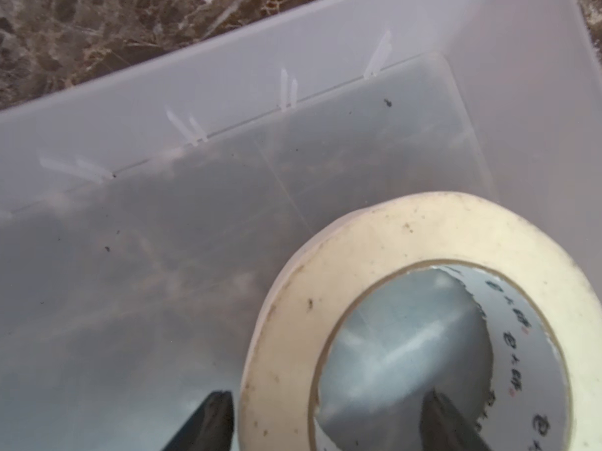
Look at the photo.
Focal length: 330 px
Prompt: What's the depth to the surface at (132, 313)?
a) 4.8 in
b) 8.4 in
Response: a

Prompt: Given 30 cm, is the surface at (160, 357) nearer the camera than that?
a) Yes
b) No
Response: a

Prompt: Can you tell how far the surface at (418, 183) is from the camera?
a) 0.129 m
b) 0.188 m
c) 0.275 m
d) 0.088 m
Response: a

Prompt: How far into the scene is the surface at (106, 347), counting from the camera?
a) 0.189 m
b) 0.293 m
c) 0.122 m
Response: c

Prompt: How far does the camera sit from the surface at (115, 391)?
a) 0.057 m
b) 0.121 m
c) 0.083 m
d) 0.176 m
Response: b

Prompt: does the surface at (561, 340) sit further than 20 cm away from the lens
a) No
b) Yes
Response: a

